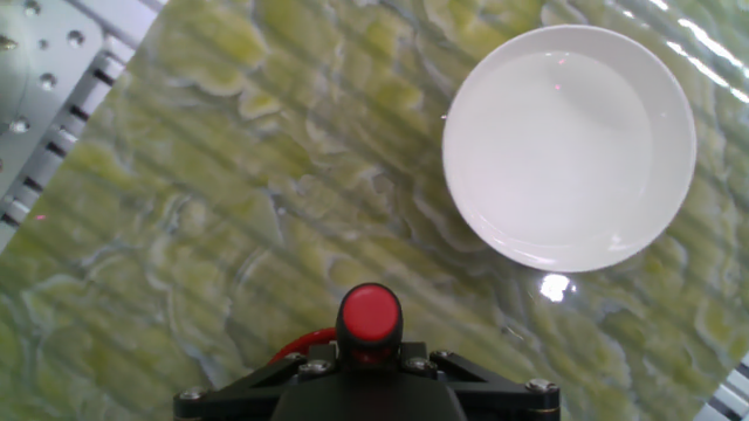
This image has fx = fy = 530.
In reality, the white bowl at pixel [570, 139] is 18.2 centimetres wide.
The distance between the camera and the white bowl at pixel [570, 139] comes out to 44.8 centimetres.
